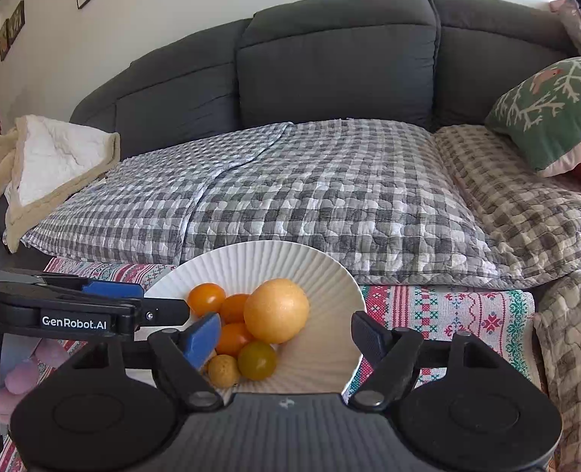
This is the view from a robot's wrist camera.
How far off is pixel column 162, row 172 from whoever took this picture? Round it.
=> 0.52 m
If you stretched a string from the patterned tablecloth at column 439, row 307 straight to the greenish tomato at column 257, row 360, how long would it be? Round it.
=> 0.14 m
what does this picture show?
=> it shows a black gripper in front of a plate of orange, yellowish and greenish produce, with a dark sofa covered in checked fabric behind.
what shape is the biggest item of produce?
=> it's roundish, like a slightly uneven ball.
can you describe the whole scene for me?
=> a white ribbed plate holding several round fruits or vegetables sits on a red, green and white patterned cloth, with black gripper parts in front of it. behind it is a dark sofa draped with grey and white checked covers. there's a green patterned cushion on the right and a beige blanket on the left.
